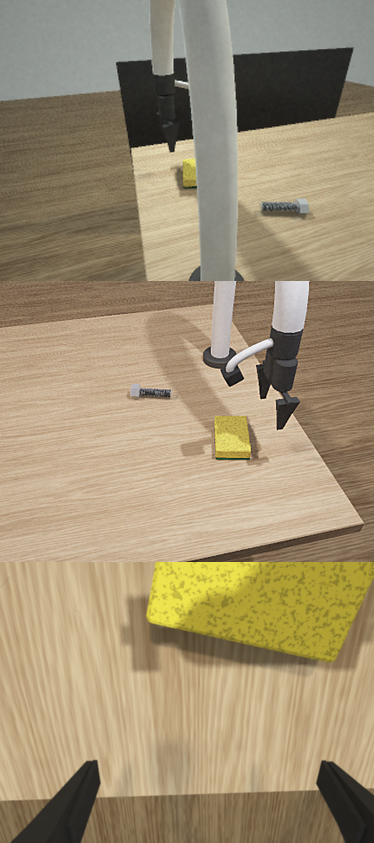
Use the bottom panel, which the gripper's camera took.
How far is the surface at (202, 562) from the sponge @ (263, 602)? Give it in inches. Answer in a sentence.
Answer: My estimate is 1.4 inches.
What is the distance between the surface at (349, 583) and the surface at (39, 575), measured point to point? Give it in inches. Tell me briefly.
Answer: Roughly 6.4 inches.
Order the surface at (228, 825) and the sponge @ (263, 602) by distance to the camera: which is closest? Tell me briefly.
Answer: The sponge @ (263, 602), by the look of it.
depth from camera for the surface at (257, 796)
Give it in inches. Answer in a sentence.
Answer: The depth is 47.6 inches.
In three-dimensional space, how far apart are the surface at (257, 796) and the surface at (322, 616)? Give it in inches. Answer in a sentence.
Answer: I'd say 44.5 inches.
